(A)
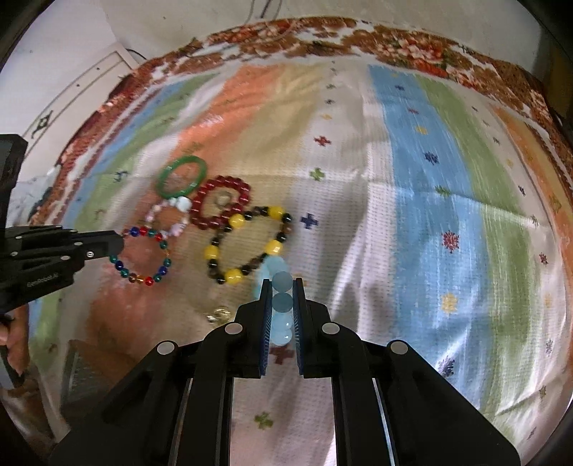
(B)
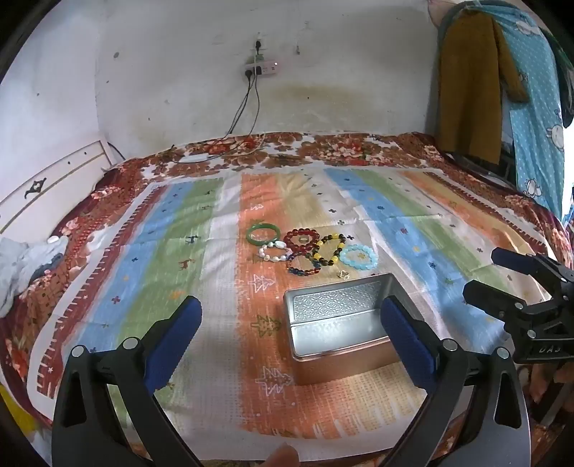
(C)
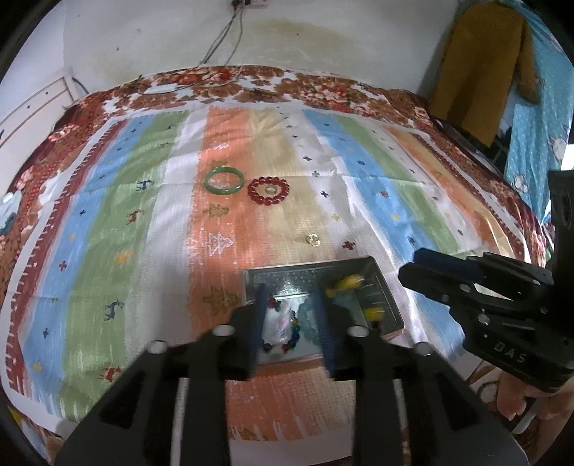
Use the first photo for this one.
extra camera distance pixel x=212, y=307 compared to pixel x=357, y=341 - 105 millimeters
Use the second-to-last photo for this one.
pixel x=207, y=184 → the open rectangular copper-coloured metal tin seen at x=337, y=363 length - 712 millimeters
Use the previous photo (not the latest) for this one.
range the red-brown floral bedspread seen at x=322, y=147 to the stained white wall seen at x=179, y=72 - 872 millimeters
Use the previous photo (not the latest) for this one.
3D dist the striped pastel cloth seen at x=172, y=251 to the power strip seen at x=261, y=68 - 966 millimeters
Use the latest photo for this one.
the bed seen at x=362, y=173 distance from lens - 468 millimeters
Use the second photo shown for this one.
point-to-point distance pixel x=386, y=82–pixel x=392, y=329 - 1413 millimeters
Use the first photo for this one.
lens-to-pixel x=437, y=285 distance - 155 millimeters
